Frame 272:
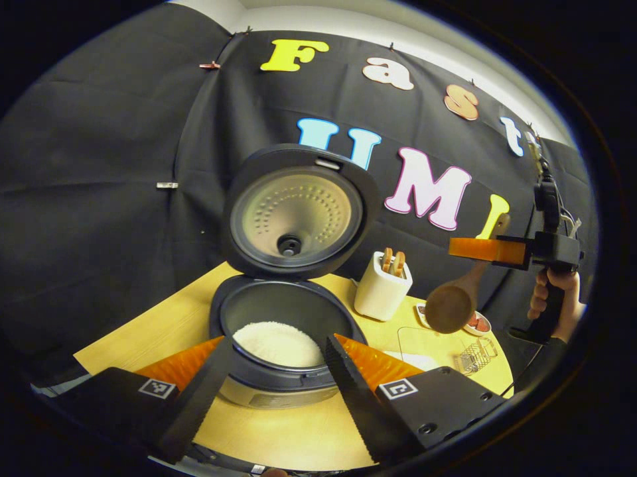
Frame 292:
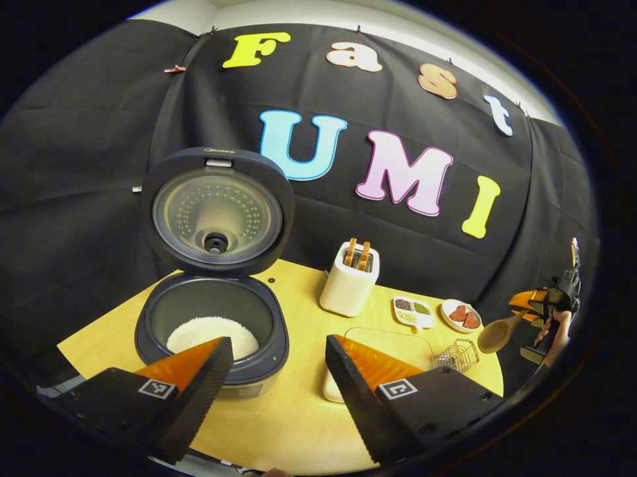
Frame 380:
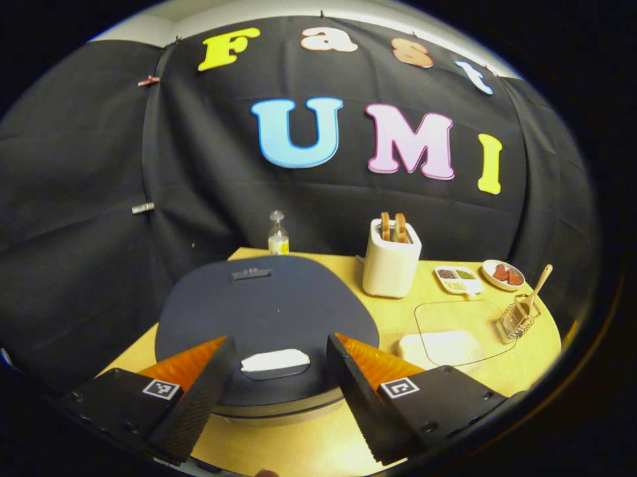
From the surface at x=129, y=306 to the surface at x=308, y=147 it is 100.1cm.
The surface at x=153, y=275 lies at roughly 72.1cm from the camera.
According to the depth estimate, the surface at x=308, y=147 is 69.0cm from the camera.
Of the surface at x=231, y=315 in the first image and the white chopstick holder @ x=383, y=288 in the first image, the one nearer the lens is the surface at x=231, y=315 in the first image.
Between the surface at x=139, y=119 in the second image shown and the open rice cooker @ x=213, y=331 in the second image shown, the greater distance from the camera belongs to the surface at x=139, y=119 in the second image shown.
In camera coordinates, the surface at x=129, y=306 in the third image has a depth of 55.3cm.
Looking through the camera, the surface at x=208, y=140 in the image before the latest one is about 71.2cm away.
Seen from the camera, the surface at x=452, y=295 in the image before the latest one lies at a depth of 88.0cm.
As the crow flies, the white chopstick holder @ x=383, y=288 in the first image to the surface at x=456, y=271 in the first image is 58.9cm.
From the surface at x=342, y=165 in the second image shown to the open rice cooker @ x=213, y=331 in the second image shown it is 72.4cm.
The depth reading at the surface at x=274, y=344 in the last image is 15.8cm.
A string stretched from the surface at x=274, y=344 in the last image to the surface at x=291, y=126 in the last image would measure 76.0cm.
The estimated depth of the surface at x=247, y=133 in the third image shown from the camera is 67.1cm.
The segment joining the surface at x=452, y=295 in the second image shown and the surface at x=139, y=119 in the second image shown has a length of 171.7cm.
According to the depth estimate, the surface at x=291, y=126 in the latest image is 66.4cm from the camera.
